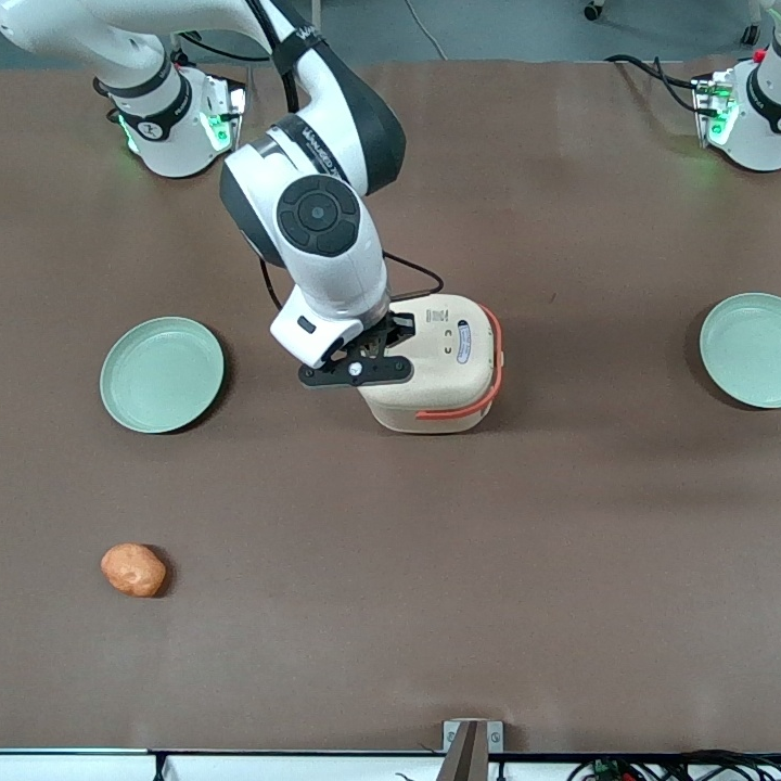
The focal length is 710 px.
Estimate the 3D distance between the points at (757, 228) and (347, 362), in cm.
83.5
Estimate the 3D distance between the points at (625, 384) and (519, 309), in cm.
21.4
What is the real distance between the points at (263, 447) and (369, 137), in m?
0.618
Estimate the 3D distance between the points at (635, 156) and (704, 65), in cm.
24.6
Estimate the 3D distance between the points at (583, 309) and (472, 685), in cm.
60.6
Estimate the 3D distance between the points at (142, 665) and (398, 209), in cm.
82.1
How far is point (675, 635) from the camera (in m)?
1.005
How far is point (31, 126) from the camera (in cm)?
134.1
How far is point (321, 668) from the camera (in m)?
1.001
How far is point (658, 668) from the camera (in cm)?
98.9
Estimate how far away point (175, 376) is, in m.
1.158
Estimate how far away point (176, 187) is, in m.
1.293
